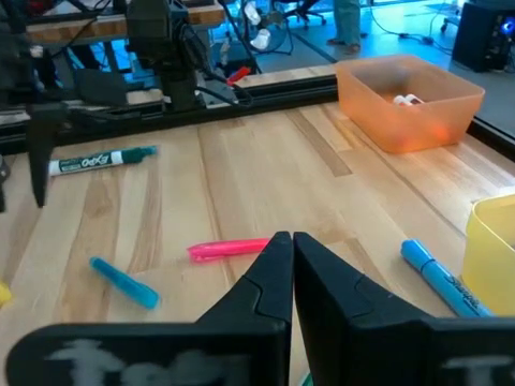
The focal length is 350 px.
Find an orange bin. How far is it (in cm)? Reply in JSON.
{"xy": [414, 128], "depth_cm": 41.1}
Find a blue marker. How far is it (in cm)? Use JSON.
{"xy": [131, 287], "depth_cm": 27.9}
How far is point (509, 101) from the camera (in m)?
2.428
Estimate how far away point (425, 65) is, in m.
0.510
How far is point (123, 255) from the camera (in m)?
0.320
